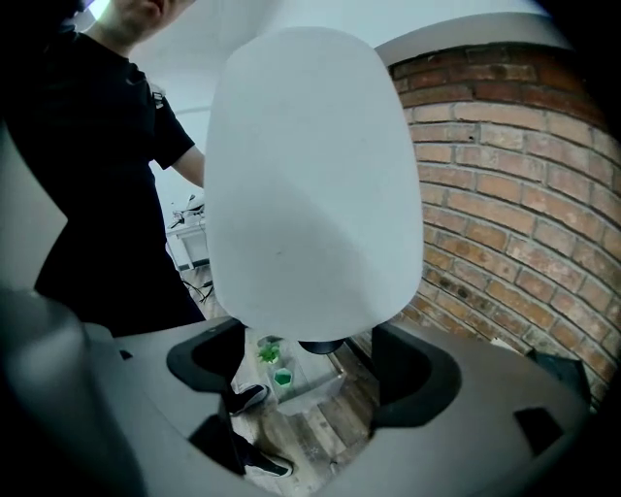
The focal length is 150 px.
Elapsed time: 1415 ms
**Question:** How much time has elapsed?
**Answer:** 1415 ms

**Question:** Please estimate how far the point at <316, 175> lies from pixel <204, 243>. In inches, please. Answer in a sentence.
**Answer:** The segment joining the point at <316, 175> and pixel <204, 243> has a length of 94.0 in.

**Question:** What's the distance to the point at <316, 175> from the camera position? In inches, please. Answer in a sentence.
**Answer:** Along the camera's viewing axis, the point at <316, 175> is 1.9 in out.

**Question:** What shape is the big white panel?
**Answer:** A rounded rectangle

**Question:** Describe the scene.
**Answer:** A large white rounded panel fills the middle of the view, between dark gripper parts. A person in dark clothes stands on the left, and a curved-looking brick wall is on the right. Below, green items sit in a pale container on a wood-look floor.

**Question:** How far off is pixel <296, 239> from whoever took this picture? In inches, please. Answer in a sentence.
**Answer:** From the lens, pixel <296, 239> is about 2.1 in away.

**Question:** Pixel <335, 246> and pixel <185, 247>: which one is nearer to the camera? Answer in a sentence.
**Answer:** Of the two, pixel <335, 246> and pixel <185, 247>, the one nearest the camera is pixel <335, 246>.

